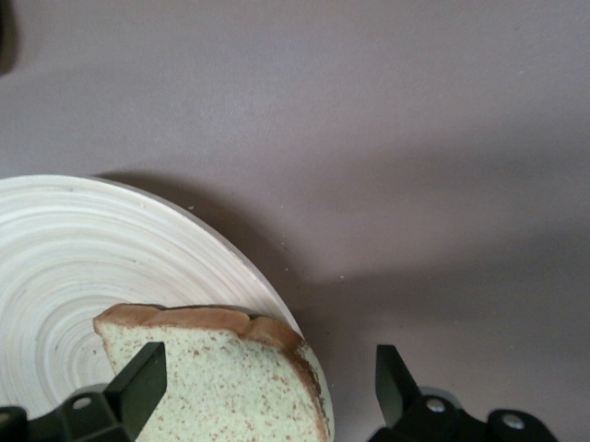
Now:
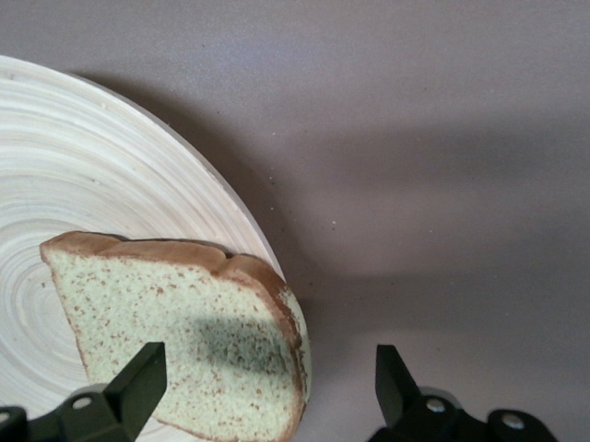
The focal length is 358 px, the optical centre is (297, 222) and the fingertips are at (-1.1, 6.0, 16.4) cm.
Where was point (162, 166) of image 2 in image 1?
[191, 247]
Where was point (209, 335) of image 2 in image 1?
[241, 389]
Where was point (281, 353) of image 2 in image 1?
[303, 401]
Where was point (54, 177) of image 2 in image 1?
[103, 260]
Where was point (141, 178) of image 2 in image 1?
[174, 257]
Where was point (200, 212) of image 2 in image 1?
[225, 282]
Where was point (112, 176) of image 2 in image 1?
[150, 256]
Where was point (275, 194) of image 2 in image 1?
[287, 257]
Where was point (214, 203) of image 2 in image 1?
[235, 274]
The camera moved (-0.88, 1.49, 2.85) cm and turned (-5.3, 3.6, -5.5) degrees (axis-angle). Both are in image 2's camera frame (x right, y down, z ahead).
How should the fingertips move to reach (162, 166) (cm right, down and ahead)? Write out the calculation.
In image 1: (191, 247)
Lens distortion: small
With the camera's turn undone = (191, 247) rotated by (5.3, -3.6, 5.5) degrees = (166, 202)
Shift in y = 202 - 166 = 36 px
Pixels from centre = 202 - 222 = -20 px
Depth = (focal length * move down - pixels from centre * move ahead) / shift = (358 * 1.49 - (-20) * 2.85) / 36 = (533.42 - (-57)) / 36 = 590.42 / 36 = 16.4 cm
Right of the camera = (x - centre x) * depth / focal length = (162 - 297) * 16.4 / 358 = -6.2 cm
Down from the camera = (y - centre y) * depth / focal length = (166 - 222) * 16.4 / 358 = -2.6 cm
Offset = (right, down, depth) - fingertips = (-6.2, -2.6, 16.4) - (-1.1, 6.0, 16.4) = (-5.1, -8.6, 0.0) cm
Between the fingers? no
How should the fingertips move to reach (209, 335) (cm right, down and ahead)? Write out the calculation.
In image 1: (241, 389)
Lens distortion: small, but the shift is too small to rely on once the turn is undone
Depth by eye ~ 16.6 cm
Right of the camera = (x - centre x) * depth / focal length = (209 - 297) * 16.6 / 358 = -4.1 cm
Down from the camera = (y - centre y) * depth / focal length = (335 - 222) * 16.6 / 358 = 5.2 cm
Offset = (right, down, depth) - fingertips = (-4.1, 5.2, 16.6) - (-1.1, 6.0, 16.4) = (-3.0, -0.8, 0.2) cm
Between the fingers? maybe
